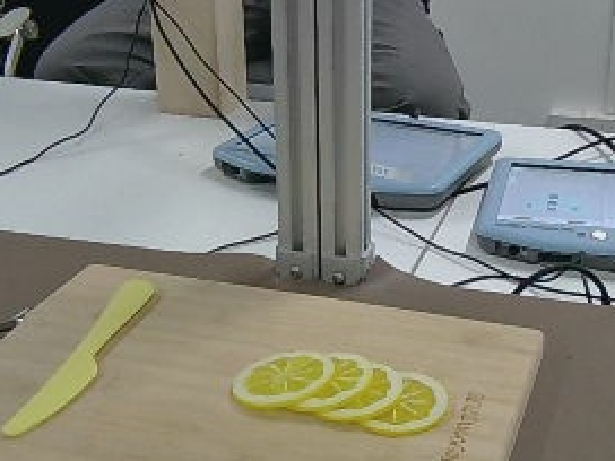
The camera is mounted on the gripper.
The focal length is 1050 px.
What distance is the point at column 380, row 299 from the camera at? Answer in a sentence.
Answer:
The point at column 380, row 299 has a depth from the camera of 0.73 m.
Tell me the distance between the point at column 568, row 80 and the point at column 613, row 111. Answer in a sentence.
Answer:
A string stretched from the point at column 568, row 80 to the point at column 613, row 111 would measure 0.14 m.
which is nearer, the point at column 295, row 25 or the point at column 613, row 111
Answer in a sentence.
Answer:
Of the point at column 295, row 25 and the point at column 613, row 111, the one in front from the camera's view is the point at column 295, row 25.
